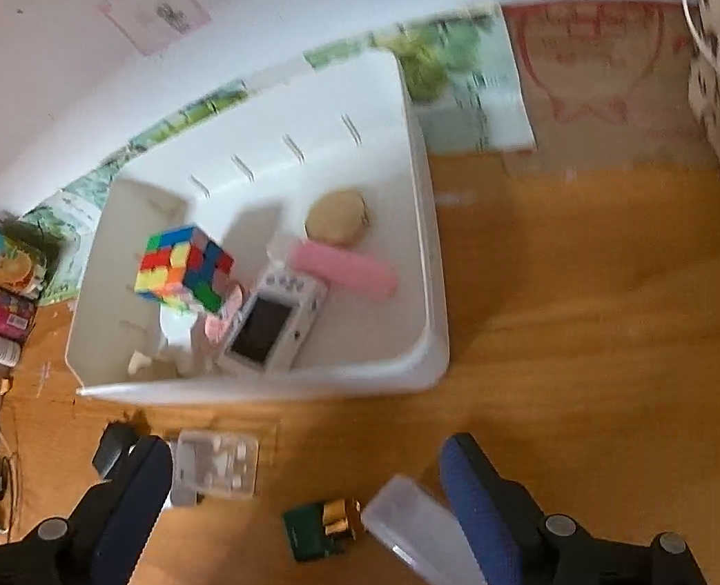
Could you estimate how far the spot at pixel (21, 18) is from the camera?
22 centimetres
Could you estimate how far the spot at pixel (233, 570) is from the camera?
26 centimetres
Looking at this photo, would you say the spot at pixel (28, 18) is nearer to the camera than the spot at pixel (433, 538)? (yes/no)
no
Give the depth of the spot at pixel (420, 518) relative to the camera.
19 centimetres
